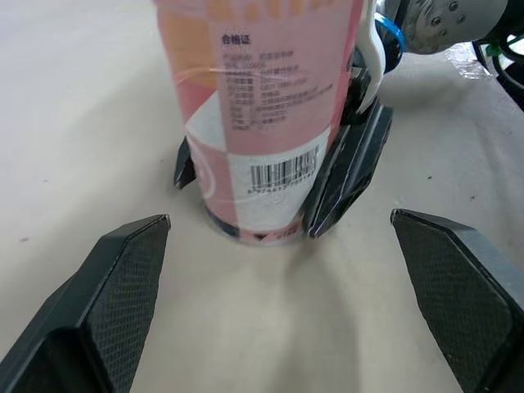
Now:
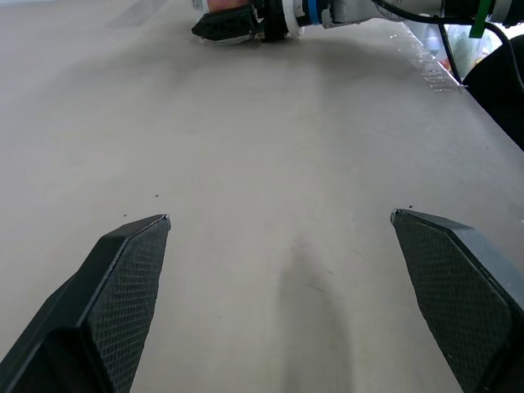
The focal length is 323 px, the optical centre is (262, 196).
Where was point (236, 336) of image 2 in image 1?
[272, 284]
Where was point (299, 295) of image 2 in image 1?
[335, 254]
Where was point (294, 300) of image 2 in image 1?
[330, 257]
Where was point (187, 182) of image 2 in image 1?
hidden
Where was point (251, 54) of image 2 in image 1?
hidden
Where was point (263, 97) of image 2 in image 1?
hidden
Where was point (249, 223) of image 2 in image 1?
hidden
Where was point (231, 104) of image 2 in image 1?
hidden
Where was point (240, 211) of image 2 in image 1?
hidden
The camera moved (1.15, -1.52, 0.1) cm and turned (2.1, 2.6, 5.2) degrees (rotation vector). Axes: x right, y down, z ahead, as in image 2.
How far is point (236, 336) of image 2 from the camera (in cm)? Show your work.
Match in image 1: (272, 284)
Lens distortion: small
With the camera's turn undone = (272, 284) rotated by (-2.1, -2.6, -5.2) degrees = (266, 296)
Parallax in y = 296 - 336 = -40 px
Pixels from centre = 296 - 196 = 100 px
Depth = (focal length * move down - pixels from centre * move ahead) / parallax = (323 * (-1.52) - 100 * 0.1) / (-40) = (-490.96 - 10) / (-40) = -500.96 / (-40) = 12.5 cm
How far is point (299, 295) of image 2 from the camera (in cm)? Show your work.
Match in image 1: (335, 254)
Lens distortion: small
With the camera's turn undone = (335, 254) rotated by (-2.1, -2.6, -5.2) degrees = (326, 259)
Parallax in y = 259 - 295 = -36 px
Pixels from centre = 259 - 196 = 63 px
Depth = (focal length * move down - pixels from centre * move ahead) / parallax = (323 * (-1.52) - 63 * 0.1) / (-36) = (-490.96 - 6.3) / (-36) = -497.26 / (-36) = 13.8 cm
